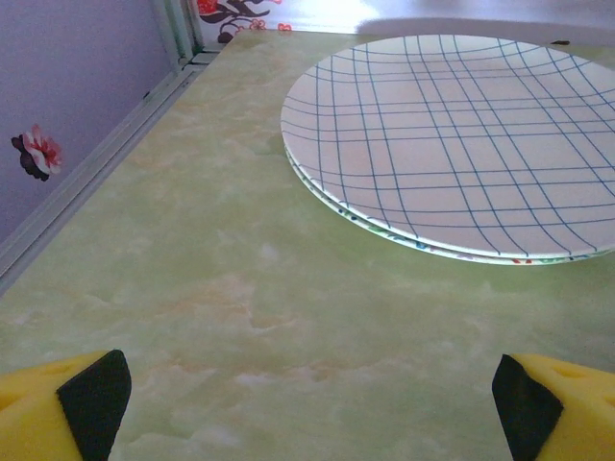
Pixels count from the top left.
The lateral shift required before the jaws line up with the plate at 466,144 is 99 mm right.
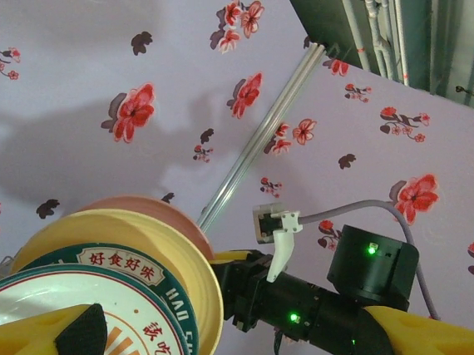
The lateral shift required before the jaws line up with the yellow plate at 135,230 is 89 mm left.
